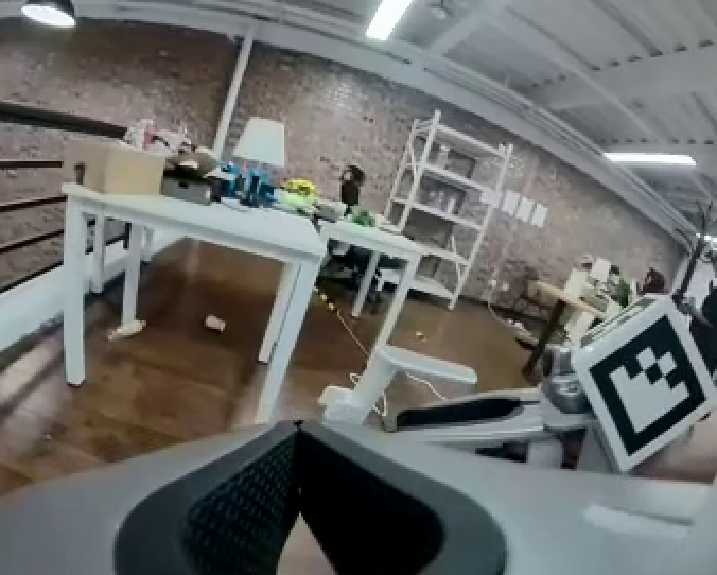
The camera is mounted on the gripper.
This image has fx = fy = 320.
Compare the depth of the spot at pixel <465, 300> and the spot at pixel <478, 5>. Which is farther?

the spot at pixel <465, 300>

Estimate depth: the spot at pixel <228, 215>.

roughly 0.97 m

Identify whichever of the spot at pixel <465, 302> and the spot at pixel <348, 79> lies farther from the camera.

the spot at pixel <465, 302>

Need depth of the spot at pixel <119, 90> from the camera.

roughly 2.76 m

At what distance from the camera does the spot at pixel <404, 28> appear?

roughly 3.09 m

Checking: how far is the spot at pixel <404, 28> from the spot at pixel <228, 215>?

roughly 3.58 m

